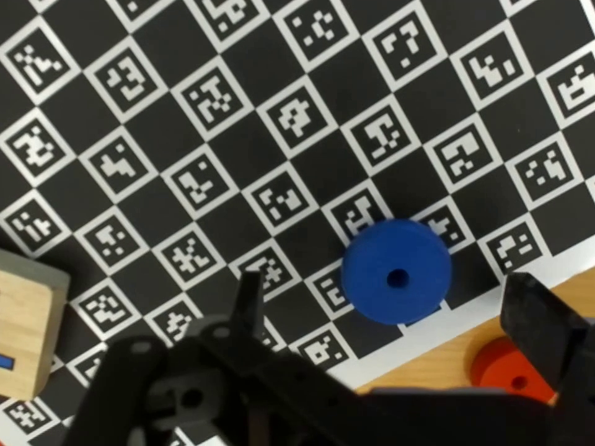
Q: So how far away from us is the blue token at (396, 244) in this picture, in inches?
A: about 6.0 in
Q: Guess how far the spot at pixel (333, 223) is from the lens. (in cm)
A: about 16.0 cm
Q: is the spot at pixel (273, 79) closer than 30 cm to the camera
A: yes
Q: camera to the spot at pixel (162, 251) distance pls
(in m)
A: about 0.165 m
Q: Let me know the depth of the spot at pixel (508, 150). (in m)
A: about 0.151 m
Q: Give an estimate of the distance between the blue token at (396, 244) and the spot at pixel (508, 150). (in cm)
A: about 4.8 cm
